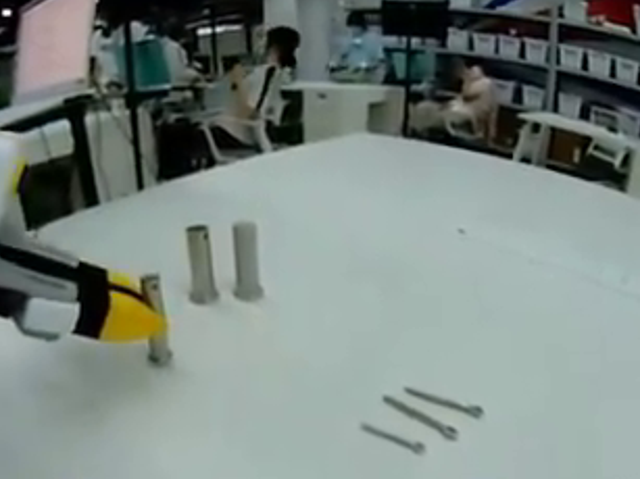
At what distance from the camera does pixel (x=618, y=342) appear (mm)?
That's 321 millimeters.
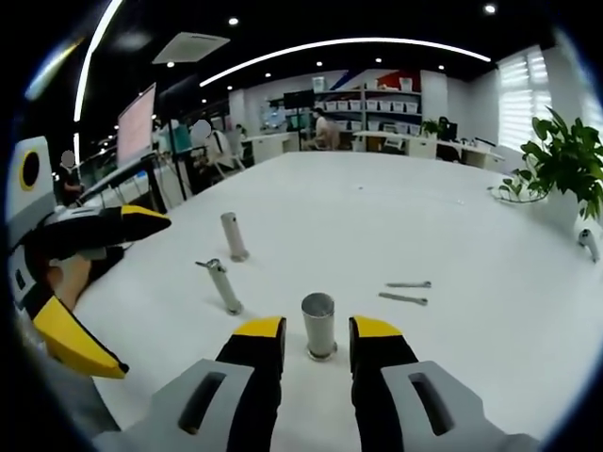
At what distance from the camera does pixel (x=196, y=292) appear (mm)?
That's 204 millimeters.
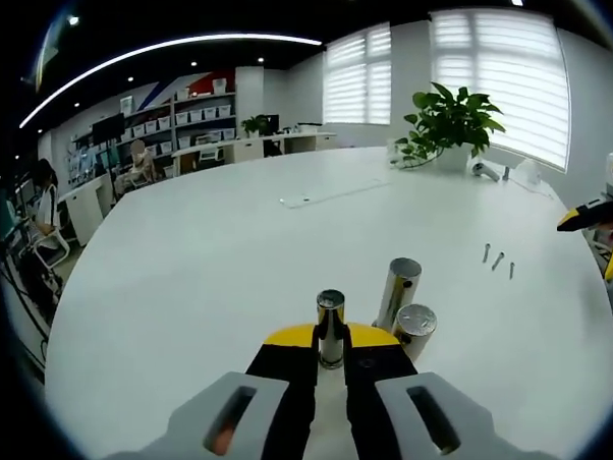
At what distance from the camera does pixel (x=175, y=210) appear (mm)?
That's 397 millimeters.
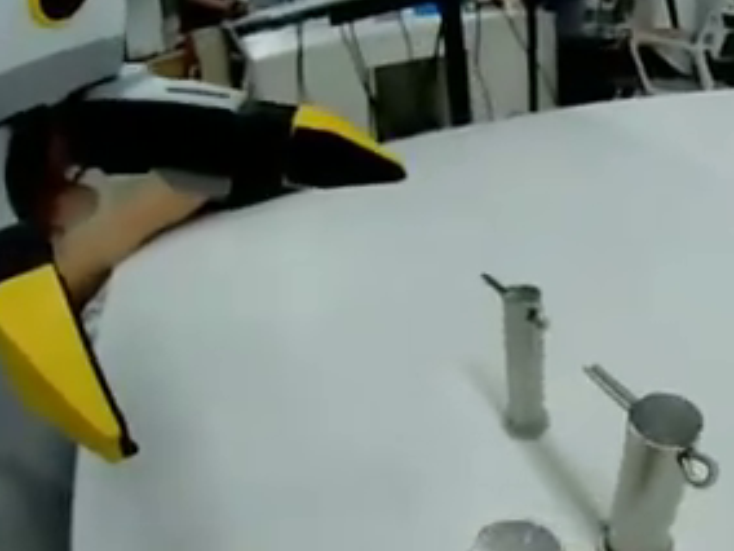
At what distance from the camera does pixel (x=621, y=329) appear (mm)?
That's 242 millimeters.
